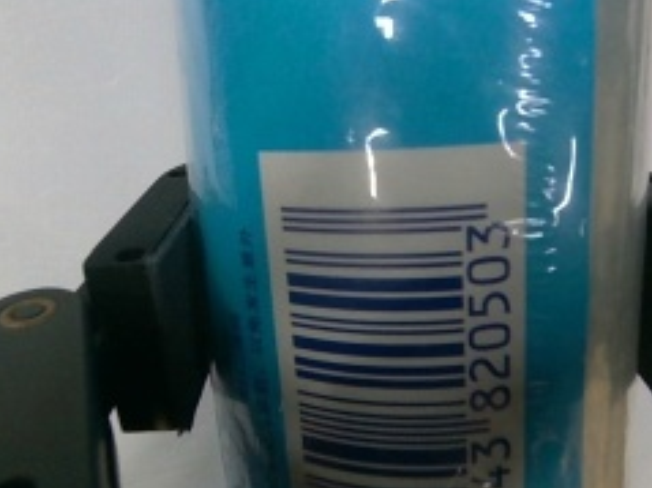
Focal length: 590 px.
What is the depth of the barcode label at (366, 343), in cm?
7.0
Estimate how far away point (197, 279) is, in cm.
8.6
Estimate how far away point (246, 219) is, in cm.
7.2
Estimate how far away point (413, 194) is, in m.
0.065
